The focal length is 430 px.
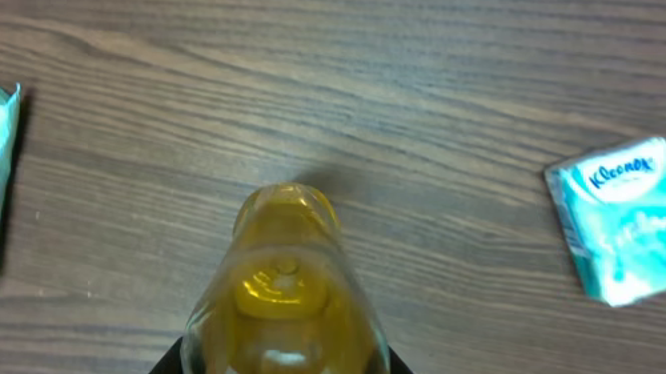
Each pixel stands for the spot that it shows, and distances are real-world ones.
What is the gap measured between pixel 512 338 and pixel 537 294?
1.15 inches

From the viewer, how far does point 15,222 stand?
0.255 m

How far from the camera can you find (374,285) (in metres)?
0.253

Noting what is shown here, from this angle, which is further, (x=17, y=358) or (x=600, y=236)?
(x=17, y=358)

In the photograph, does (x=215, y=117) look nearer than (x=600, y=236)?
No

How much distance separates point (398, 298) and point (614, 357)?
0.124 meters

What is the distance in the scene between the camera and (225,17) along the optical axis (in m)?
0.246

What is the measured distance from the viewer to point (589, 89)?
24.4cm

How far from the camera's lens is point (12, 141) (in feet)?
0.797

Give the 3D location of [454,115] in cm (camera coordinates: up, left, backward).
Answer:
(4.0, -6.7, -24.6)

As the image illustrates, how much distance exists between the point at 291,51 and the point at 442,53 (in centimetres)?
8.4

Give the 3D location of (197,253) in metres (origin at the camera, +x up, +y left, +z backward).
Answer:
(-0.040, 0.082, -0.254)

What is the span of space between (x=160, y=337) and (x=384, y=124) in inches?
7.40

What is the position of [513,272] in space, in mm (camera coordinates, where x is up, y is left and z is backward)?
(-48, -101, -250)

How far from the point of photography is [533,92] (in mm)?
245

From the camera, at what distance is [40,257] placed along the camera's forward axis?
10.10 inches

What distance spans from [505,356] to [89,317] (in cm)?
25.4

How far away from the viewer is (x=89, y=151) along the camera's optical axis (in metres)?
0.252

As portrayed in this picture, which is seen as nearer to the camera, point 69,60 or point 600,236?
point 600,236

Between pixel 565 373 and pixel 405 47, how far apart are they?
0.206m

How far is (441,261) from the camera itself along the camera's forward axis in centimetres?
25.1
